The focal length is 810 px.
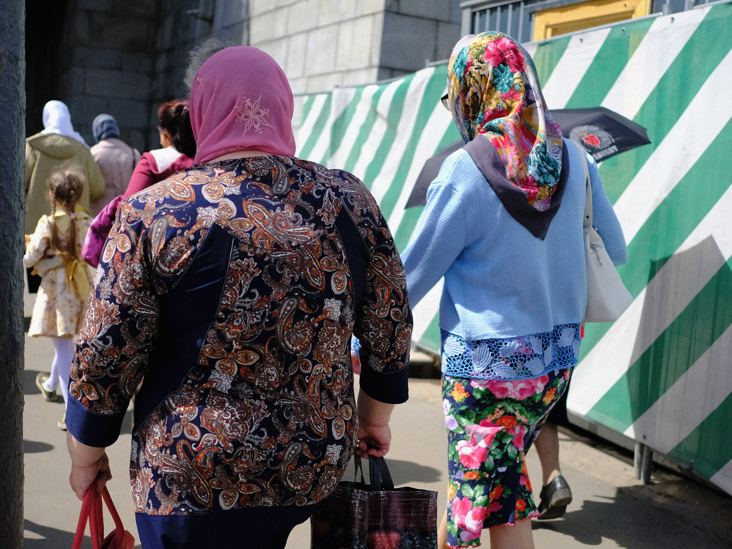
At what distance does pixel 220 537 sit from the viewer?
171 centimetres

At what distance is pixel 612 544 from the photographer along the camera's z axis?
3.44m

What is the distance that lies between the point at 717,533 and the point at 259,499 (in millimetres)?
2644

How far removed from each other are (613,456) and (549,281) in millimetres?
2337

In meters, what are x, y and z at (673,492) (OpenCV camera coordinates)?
(1.53, 1.09, 4.03)

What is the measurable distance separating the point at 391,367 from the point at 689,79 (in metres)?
2.46

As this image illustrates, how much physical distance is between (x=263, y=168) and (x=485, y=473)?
1294mm

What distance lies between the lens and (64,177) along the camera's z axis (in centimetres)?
487

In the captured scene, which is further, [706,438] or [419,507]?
[706,438]

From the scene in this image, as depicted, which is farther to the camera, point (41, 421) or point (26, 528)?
point (41, 421)

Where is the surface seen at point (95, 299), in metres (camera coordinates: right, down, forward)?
(-0.56, 0.05, 1.67)

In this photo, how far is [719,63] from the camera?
353 cm

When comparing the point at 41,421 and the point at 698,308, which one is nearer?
the point at 698,308

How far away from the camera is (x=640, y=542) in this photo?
3.47 meters

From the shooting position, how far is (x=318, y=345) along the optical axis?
175 cm

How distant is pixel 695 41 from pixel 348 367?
2663 millimetres

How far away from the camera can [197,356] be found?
1663 millimetres

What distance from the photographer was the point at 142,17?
16.3 m

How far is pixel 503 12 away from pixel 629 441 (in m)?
3.85

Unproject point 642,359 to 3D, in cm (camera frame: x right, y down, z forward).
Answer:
(134, 41, 392)

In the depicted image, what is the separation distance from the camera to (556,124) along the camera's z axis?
2609mm

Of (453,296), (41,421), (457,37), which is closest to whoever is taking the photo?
(453,296)

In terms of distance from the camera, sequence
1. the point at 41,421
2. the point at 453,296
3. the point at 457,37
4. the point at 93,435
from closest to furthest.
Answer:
the point at 93,435 < the point at 453,296 < the point at 41,421 < the point at 457,37
